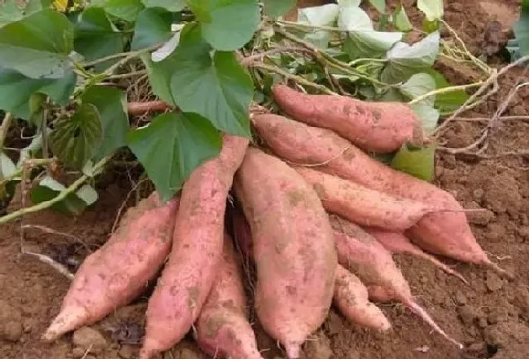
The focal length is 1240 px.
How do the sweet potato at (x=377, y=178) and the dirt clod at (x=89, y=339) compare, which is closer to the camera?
The dirt clod

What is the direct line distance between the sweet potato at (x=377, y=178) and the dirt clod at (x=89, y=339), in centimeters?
29.2 centimeters

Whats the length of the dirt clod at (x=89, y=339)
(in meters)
0.026 meters

